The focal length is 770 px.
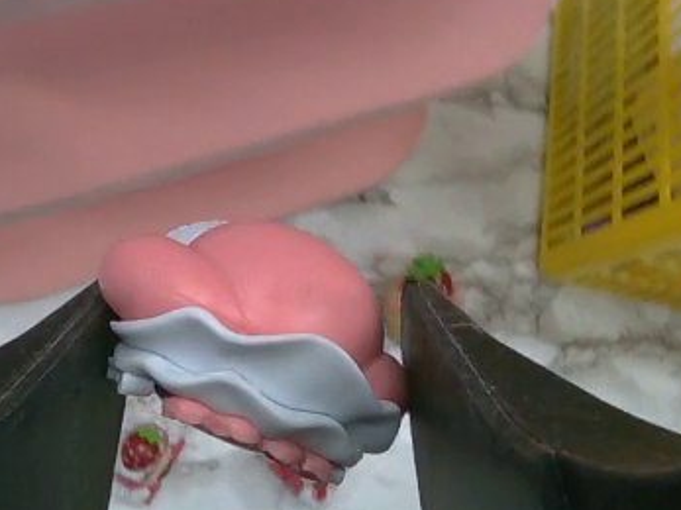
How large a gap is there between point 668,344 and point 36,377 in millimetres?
610

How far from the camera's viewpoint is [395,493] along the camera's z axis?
52.3 cm

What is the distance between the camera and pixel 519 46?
0.402 meters

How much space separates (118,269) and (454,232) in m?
0.471

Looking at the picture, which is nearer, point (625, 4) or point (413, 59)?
point (413, 59)

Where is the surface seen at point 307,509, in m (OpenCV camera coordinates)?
(-0.022, 0.162, 0.502)

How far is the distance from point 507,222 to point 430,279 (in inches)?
4.78

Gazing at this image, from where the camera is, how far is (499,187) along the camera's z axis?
61.0cm

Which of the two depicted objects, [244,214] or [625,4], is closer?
[244,214]

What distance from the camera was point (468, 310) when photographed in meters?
0.575

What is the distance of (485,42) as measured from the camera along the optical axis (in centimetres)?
39.5

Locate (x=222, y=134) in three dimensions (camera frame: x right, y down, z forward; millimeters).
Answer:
(-52, -53, 335)

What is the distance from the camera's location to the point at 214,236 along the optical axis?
0.142 meters

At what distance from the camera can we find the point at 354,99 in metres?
0.360

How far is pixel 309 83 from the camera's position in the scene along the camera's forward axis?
355 mm

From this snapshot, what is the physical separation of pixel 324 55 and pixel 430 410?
0.892 ft

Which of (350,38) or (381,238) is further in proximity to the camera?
(381,238)

